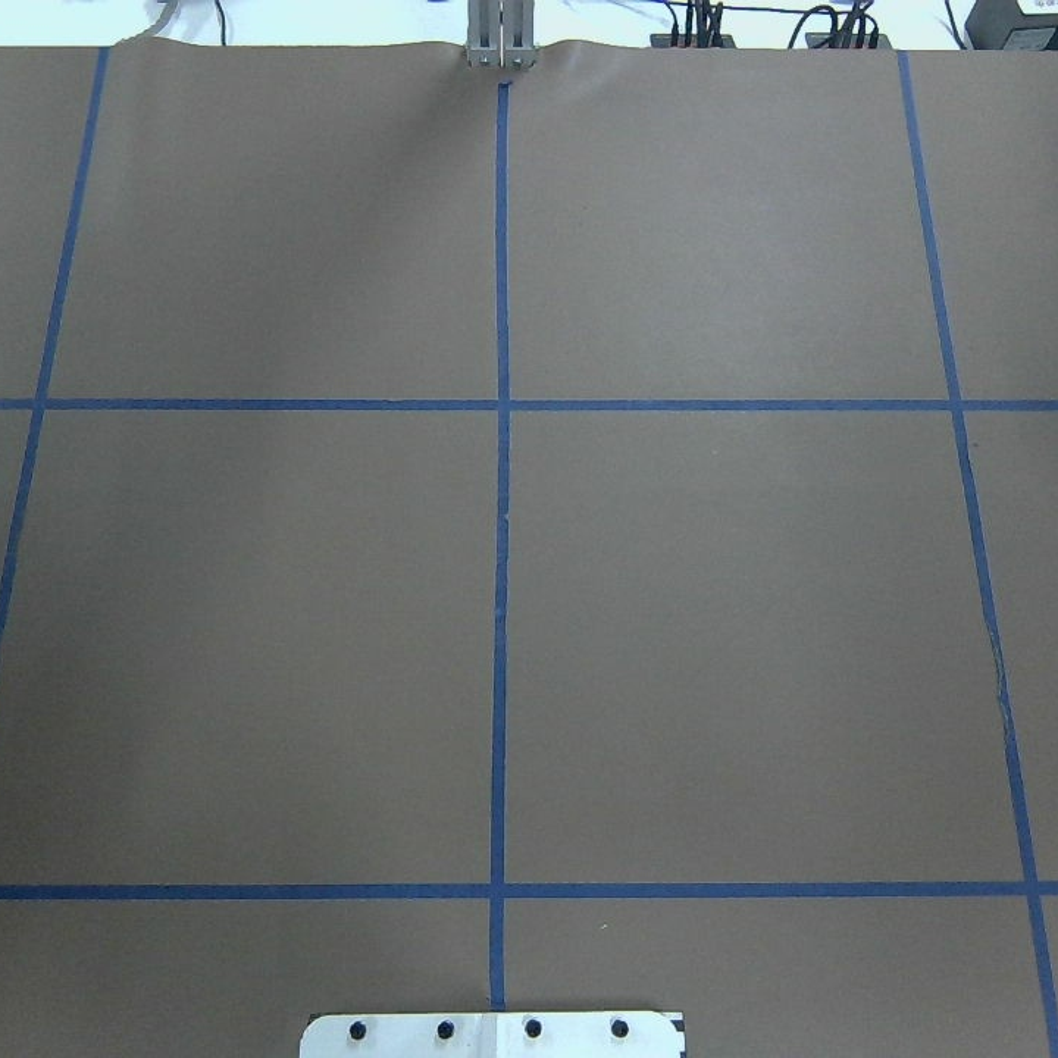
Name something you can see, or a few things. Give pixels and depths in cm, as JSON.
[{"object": "black background cables", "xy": [704, 18], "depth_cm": 113.1}]
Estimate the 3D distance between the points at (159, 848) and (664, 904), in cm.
37.8
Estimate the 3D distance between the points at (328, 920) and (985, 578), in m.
0.59
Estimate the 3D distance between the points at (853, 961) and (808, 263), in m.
0.60
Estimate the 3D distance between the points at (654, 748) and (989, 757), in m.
0.26
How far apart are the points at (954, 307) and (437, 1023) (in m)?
0.74
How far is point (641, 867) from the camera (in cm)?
76.7
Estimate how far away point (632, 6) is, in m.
1.20
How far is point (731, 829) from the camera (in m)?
0.78
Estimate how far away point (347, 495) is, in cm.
86.8
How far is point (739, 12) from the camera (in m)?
1.20
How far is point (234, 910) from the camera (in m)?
0.75
